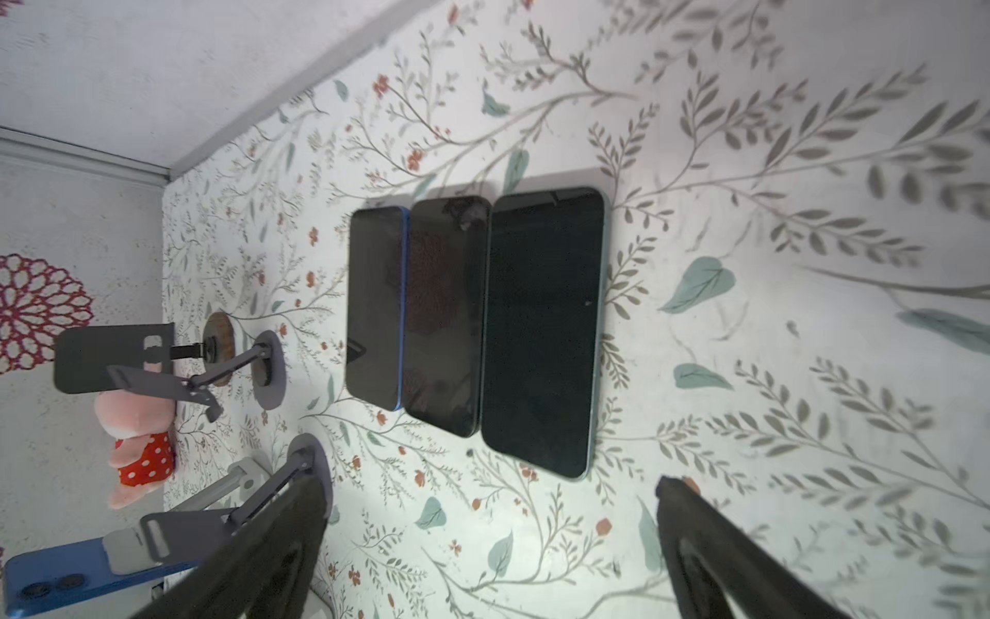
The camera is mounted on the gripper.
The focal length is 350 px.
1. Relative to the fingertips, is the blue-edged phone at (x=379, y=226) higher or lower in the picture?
higher
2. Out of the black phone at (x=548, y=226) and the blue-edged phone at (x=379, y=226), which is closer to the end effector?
black phone
